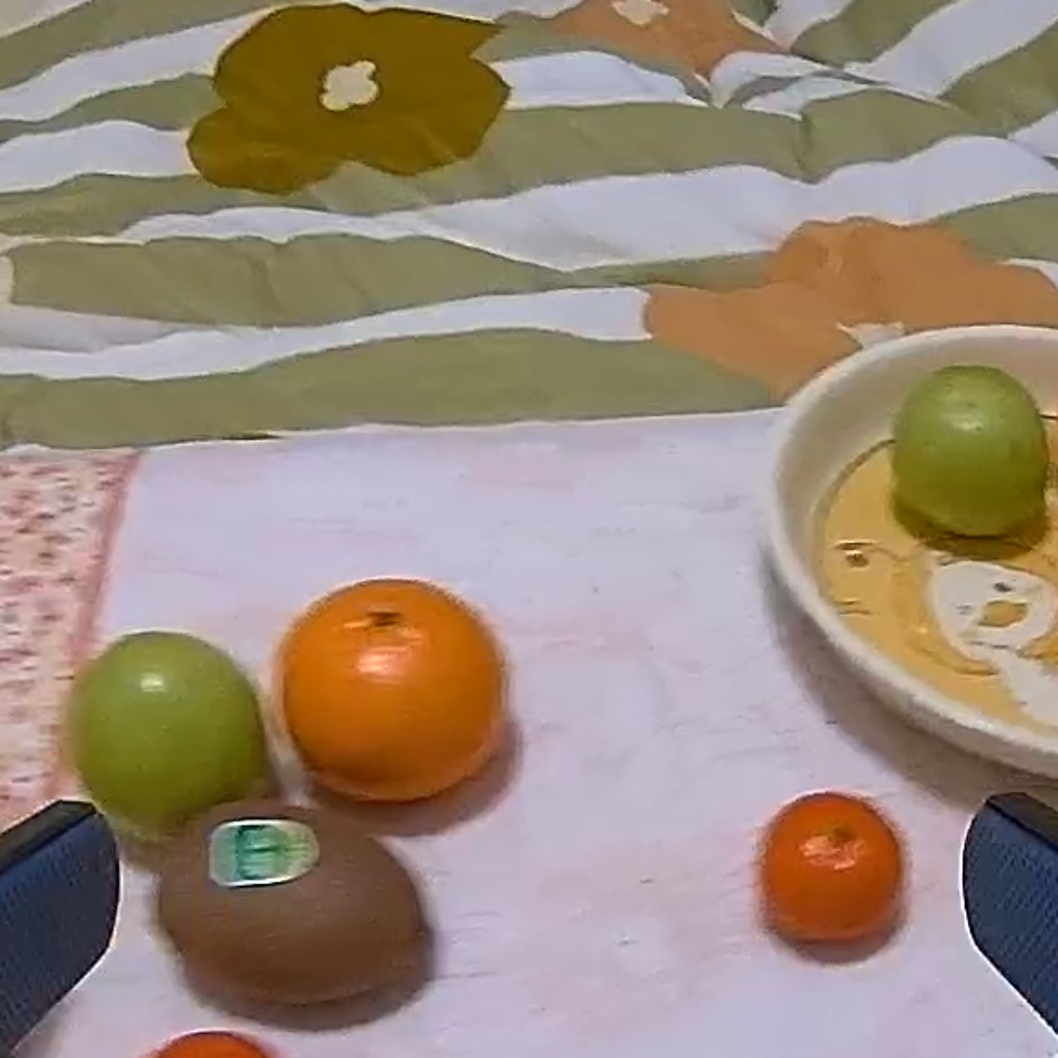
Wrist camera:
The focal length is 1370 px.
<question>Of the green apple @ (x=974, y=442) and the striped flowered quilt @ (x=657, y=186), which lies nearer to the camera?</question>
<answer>the green apple</answer>
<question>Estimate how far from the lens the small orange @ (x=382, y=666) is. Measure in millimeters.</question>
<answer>roughly 337mm</answer>
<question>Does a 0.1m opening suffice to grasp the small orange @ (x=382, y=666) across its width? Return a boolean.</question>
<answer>true</answer>
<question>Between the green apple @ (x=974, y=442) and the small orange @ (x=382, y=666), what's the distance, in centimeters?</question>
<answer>roughly 19.1cm</answer>
